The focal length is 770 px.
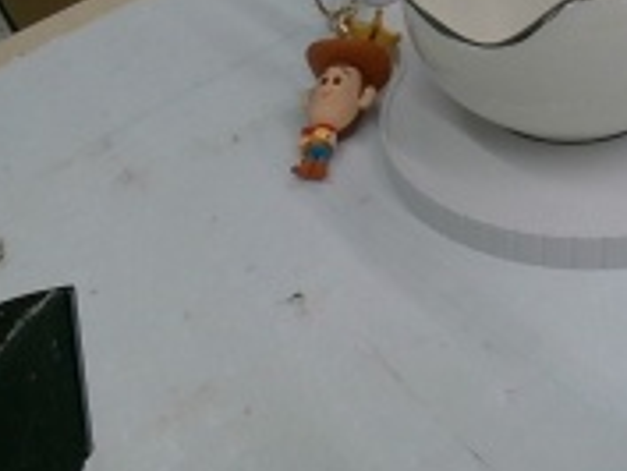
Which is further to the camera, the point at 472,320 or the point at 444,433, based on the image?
the point at 472,320

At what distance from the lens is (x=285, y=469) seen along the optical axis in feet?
0.78

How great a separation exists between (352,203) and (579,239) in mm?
96

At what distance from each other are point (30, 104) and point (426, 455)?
32.7cm

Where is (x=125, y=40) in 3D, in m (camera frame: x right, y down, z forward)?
(-0.115, -0.119, 0.484)

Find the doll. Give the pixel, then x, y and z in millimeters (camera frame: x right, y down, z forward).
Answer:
(334, 104), at (9, -57, 346)

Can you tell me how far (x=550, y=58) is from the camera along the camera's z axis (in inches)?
9.88

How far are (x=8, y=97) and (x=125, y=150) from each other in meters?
0.12

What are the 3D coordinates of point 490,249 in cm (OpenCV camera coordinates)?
(6.5, 0.6, 28.4)

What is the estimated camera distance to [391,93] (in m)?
0.35

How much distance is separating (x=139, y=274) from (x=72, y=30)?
29.9cm

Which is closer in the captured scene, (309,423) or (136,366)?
(309,423)

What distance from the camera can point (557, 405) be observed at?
234mm

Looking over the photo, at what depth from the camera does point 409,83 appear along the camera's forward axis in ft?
1.17

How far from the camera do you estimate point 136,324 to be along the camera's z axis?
298 millimetres

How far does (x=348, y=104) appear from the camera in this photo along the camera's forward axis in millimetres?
348

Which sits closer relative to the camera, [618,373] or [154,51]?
[618,373]

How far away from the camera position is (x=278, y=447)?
0.798ft
